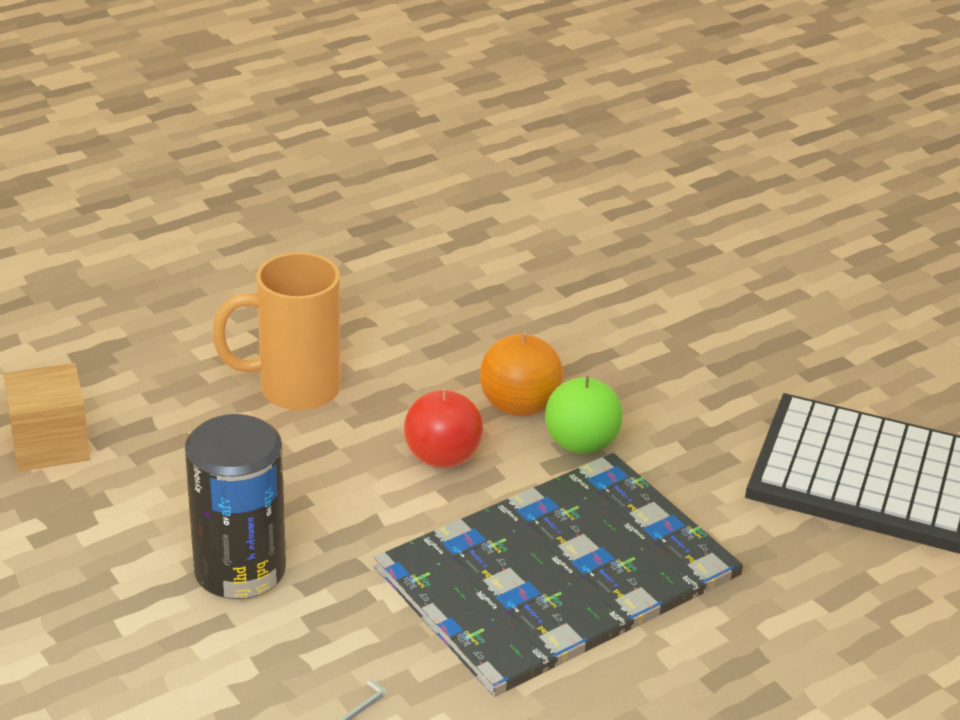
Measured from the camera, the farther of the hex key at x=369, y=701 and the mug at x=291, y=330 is the mug.
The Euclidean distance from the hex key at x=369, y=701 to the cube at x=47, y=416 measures 35cm.
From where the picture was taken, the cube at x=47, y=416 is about 137cm away.
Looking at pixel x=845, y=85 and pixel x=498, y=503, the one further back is pixel x=845, y=85.
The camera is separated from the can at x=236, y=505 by 123cm.
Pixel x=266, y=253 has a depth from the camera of 165cm.
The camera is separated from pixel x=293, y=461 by 141cm.
